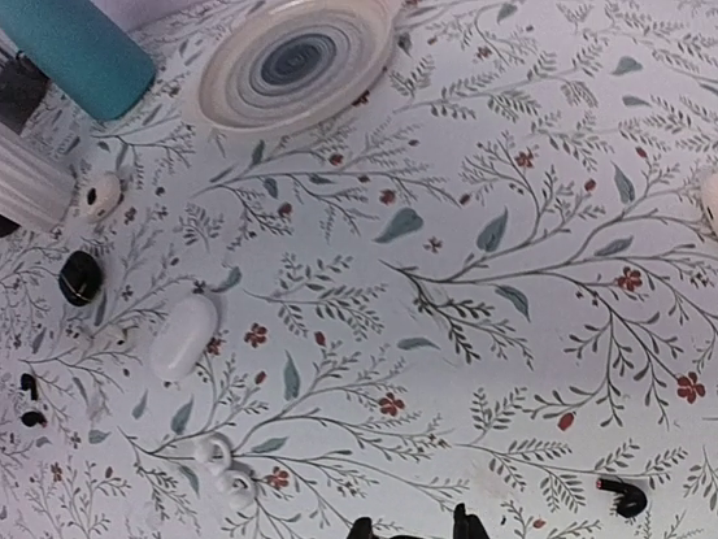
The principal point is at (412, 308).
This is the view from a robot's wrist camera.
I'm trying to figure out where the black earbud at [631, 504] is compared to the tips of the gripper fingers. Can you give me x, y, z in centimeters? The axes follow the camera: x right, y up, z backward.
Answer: 12.0, -5.6, -11.5
